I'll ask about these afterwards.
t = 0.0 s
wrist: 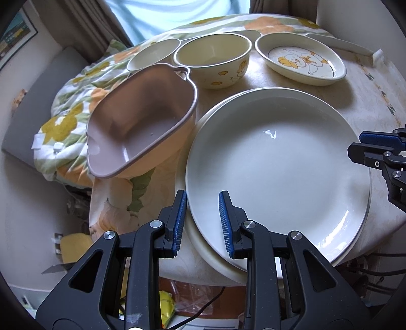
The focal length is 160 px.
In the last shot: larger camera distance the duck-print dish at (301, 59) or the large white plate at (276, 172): The duck-print dish
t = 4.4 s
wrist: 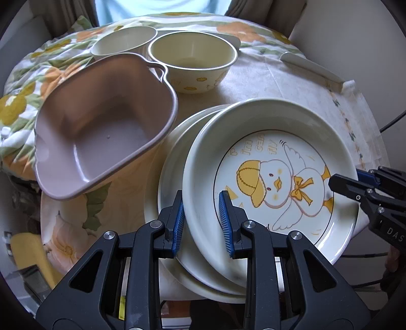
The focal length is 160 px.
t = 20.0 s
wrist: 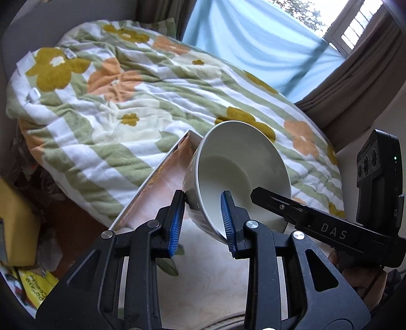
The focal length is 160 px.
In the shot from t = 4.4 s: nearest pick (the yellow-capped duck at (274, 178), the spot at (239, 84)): The yellow-capped duck at (274, 178)
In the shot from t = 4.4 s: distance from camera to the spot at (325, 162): 13.2 cm
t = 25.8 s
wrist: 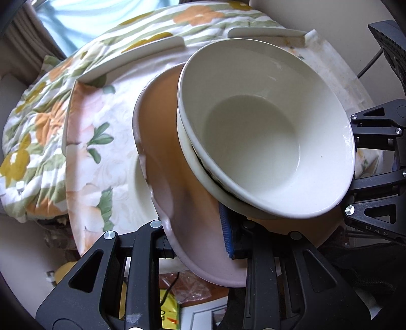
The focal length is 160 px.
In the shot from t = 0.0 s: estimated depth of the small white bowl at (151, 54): 26.3 cm
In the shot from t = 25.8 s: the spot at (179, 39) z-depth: 26.2 cm
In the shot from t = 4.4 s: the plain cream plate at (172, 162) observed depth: 12.1 cm
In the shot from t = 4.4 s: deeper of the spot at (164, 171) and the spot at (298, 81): The spot at (298, 81)
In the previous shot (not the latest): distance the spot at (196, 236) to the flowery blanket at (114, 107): 49.8 cm
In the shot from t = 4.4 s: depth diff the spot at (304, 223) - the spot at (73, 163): -2.4 cm
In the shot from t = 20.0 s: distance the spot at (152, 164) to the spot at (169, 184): 21.4 cm
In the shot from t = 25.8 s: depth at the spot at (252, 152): 10.2 cm
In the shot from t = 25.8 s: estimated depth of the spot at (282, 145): 10.4 cm
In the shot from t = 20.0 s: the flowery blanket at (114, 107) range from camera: 46.7 cm
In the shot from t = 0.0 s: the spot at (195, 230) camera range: 10.1 cm
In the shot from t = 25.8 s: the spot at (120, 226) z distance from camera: 18.3 cm
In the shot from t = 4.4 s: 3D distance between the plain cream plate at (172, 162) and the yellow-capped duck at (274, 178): 9.0 cm
